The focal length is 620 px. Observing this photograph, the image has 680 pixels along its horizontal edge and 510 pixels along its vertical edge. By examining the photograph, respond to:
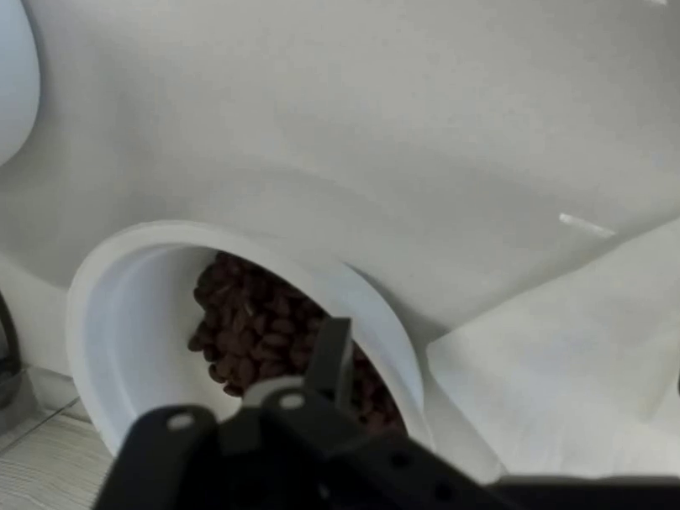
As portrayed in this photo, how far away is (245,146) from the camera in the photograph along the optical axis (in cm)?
23.8

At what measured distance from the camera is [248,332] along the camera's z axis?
0.234 m

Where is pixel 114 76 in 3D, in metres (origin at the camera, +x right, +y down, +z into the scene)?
(-0.088, -0.070, 0.255)

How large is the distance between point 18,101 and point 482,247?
0.185 meters

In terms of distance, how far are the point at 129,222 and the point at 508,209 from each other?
17.3 cm

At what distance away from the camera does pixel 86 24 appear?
0.823 ft

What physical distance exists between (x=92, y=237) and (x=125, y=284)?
3.16 inches

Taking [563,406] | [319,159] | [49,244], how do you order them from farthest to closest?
[49,244] → [319,159] → [563,406]

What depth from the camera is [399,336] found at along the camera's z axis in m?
0.211

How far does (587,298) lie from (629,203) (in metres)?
0.032

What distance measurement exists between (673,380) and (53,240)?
28.4 cm

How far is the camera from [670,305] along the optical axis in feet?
0.564

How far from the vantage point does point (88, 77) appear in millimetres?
261

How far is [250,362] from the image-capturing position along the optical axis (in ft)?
0.792

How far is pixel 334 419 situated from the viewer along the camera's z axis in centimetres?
10.9

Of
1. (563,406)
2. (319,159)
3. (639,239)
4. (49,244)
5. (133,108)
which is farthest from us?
(49,244)

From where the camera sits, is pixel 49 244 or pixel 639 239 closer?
pixel 639 239

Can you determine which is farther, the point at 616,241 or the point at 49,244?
the point at 49,244

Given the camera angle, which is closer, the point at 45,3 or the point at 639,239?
the point at 639,239

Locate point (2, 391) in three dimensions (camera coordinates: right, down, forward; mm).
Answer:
(-191, 78, 371)

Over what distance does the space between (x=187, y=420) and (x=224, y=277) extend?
138 mm

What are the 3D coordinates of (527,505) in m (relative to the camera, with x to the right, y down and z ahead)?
(0.027, 0.036, 0.085)

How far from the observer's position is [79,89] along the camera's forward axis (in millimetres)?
267
